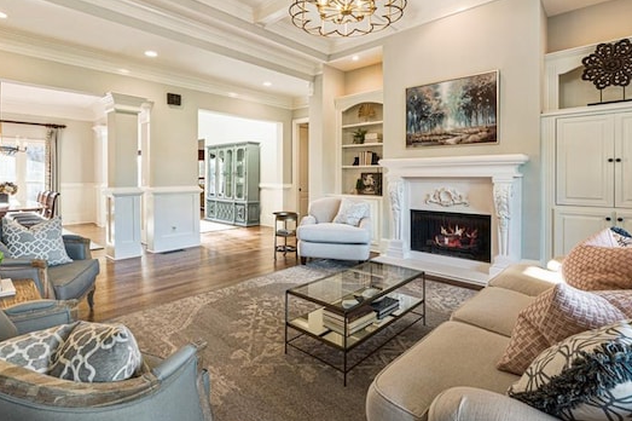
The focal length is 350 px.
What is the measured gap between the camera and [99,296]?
3.47m

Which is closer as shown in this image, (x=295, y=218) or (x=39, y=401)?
(x=39, y=401)

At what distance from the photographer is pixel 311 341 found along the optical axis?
258 cm

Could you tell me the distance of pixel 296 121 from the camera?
767 centimetres

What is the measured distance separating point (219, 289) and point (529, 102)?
3.89m

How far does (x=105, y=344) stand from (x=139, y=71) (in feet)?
17.0

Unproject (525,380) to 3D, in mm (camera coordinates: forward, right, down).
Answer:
(1025, 581, 474)

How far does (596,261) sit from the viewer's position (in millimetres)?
2077

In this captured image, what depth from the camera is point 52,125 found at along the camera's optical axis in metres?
7.83

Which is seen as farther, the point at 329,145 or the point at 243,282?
the point at 329,145

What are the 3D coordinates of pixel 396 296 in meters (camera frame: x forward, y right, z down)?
(2.96, 0.66, 0.71)

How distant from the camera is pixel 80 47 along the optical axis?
4.37 m

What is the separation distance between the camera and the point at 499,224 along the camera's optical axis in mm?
4021

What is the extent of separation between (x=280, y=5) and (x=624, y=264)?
3.84 m

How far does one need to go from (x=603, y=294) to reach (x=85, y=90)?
5645mm

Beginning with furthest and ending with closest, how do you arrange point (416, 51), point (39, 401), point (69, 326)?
point (416, 51) > point (69, 326) > point (39, 401)

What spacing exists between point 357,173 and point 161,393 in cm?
533

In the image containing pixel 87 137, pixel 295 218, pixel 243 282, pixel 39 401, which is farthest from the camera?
pixel 87 137

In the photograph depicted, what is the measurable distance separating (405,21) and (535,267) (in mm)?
3512

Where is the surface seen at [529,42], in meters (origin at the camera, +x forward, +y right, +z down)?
(3.89, 2.28, -1.79)

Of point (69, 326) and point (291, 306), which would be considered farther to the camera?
point (291, 306)

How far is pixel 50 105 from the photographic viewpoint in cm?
775

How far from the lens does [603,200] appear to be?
3641 millimetres
